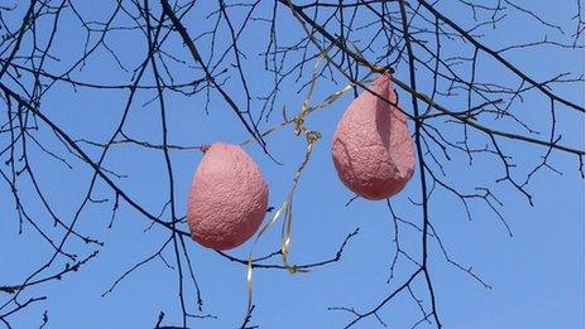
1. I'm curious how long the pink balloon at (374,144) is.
~0.20 meters
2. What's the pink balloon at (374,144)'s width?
~0.13 meters
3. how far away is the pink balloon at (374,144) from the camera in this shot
~2.23 meters
